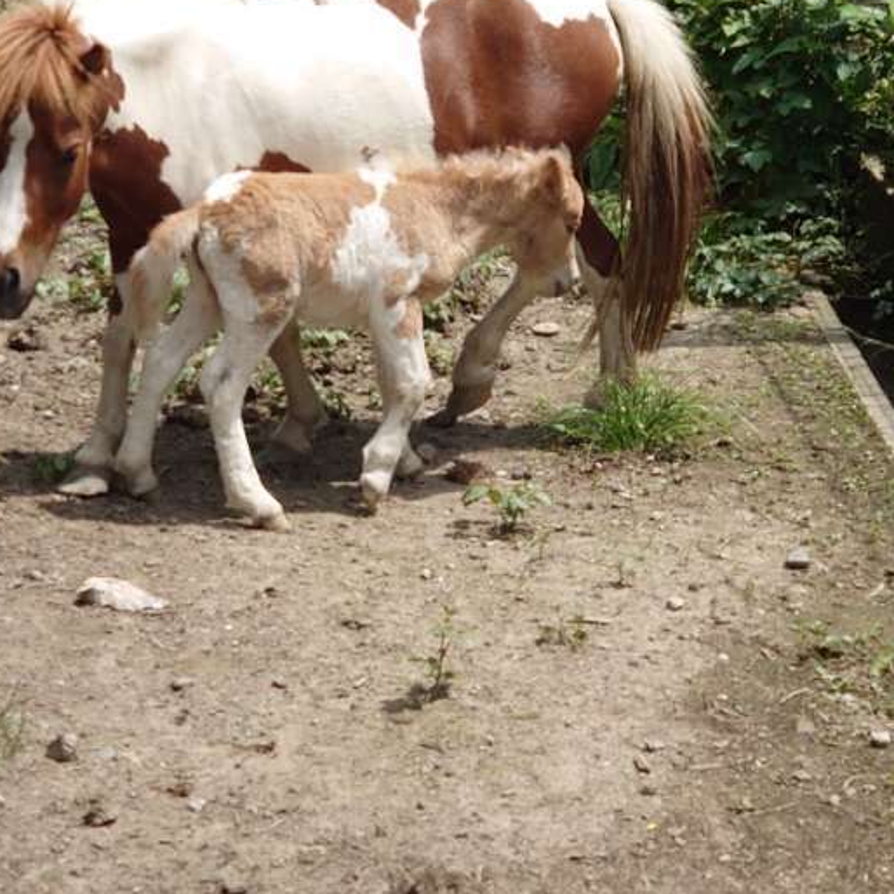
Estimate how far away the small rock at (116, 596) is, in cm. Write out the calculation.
Edge pixels: (77, 590), (168, 607)
True size ≈ 23.0 cm
Apparent size = √((168 − 77)² + (607 − 590)²) = 93 px
Focal length ≈ 2270 px
Depth = focal length × true size / apparent size = 2270 × 23.0 / 93 = 561.4 cm
